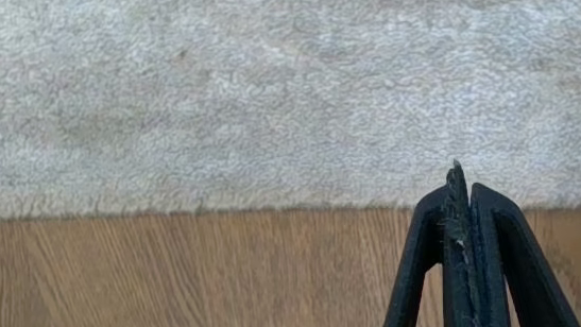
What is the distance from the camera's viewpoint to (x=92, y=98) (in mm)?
503

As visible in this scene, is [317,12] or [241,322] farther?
[241,322]

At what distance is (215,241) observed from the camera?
526 millimetres

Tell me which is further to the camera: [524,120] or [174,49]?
[174,49]

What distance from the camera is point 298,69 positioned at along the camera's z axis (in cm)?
46.6

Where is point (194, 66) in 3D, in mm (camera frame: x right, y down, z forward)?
(-60, -63, 480)

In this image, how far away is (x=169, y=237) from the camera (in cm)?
53.2

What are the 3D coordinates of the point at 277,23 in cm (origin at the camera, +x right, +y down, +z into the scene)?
(-0.6, -8.8, 46.0)

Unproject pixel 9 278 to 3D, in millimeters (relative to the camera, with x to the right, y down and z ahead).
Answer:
(-218, 92, 576)

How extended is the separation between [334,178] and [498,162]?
0.372 ft

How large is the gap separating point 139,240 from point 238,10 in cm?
19.1

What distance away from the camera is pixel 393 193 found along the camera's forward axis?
1.544 feet

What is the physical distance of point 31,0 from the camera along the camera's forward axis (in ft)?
1.61

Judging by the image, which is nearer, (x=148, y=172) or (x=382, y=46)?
(x=382, y=46)

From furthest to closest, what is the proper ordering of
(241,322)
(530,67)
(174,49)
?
(241,322) → (174,49) → (530,67)

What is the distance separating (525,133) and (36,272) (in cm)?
38.7

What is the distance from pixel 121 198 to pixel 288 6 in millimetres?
185

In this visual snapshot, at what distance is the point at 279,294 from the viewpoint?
1.741 feet

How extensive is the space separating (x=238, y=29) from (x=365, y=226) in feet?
0.53

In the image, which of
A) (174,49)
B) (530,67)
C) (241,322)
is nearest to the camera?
(530,67)

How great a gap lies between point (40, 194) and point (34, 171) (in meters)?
0.02

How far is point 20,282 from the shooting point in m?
0.57

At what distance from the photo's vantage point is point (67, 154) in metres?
0.52
